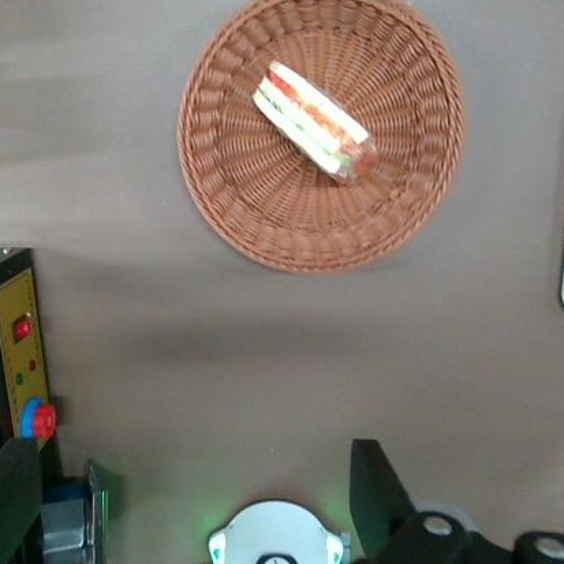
Question: you're the gripper. is the sandwich @ column 313, row 119 less than 20 centimetres from your fingertips?
Answer: No

